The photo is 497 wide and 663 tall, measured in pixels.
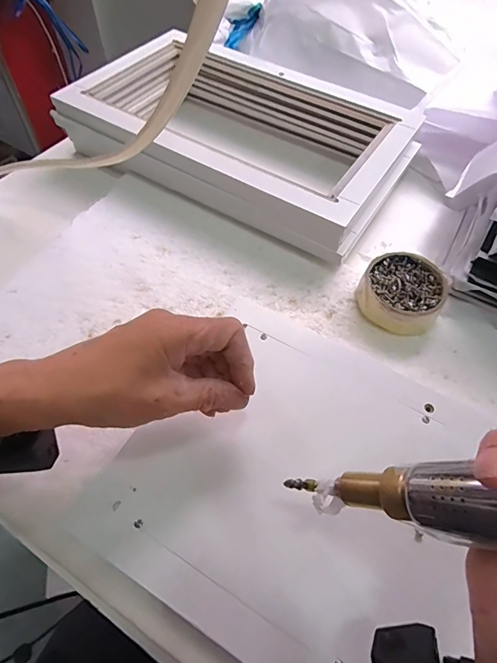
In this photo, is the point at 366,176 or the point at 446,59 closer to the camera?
the point at 366,176

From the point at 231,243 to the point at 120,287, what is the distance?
0.467 ft

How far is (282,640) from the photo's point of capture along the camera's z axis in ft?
0.88

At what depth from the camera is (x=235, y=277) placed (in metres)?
0.45

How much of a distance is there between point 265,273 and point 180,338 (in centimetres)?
22.7

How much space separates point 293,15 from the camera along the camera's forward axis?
598 mm

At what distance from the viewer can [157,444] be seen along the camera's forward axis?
0.33m

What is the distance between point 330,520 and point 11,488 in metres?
0.25

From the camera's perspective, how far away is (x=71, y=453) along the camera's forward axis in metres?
0.34

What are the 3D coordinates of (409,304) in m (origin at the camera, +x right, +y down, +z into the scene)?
(0.163, -0.027, 0.400)

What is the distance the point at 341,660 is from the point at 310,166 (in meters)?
0.62

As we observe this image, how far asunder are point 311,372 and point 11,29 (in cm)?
141.9

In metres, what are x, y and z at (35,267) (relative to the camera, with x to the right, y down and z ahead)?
(-0.242, -0.073, 0.448)

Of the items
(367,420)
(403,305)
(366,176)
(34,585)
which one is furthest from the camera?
(34,585)

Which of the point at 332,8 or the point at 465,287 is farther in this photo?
the point at 332,8

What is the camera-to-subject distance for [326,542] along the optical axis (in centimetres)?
29.1

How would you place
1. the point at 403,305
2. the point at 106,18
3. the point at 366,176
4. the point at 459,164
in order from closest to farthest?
1. the point at 403,305
2. the point at 366,176
3. the point at 459,164
4. the point at 106,18

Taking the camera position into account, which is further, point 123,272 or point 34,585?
point 34,585

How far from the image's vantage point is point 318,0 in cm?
58.7

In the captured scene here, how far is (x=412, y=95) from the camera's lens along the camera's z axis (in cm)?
59.2

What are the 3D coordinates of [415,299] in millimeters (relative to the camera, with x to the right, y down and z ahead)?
(172, -33, 406)

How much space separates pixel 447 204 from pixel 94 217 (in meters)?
0.48

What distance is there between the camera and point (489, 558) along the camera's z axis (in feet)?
0.53
